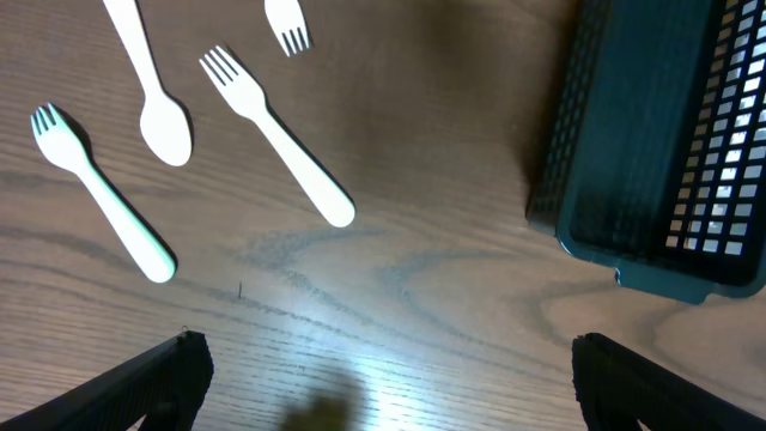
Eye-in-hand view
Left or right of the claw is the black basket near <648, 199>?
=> right
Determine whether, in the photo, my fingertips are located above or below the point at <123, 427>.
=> above
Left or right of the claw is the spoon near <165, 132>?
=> left
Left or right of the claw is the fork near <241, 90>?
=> left
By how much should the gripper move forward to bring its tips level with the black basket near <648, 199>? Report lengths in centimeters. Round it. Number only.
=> 21
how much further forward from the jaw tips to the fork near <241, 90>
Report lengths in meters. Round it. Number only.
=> 0.23
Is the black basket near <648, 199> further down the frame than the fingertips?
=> no
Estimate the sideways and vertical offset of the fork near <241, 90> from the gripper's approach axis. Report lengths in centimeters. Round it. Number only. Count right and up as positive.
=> [-11, 3]
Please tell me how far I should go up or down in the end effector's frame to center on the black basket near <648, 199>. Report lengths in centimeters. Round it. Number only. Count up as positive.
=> -5
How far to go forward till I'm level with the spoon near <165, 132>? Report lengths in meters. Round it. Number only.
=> 0.22
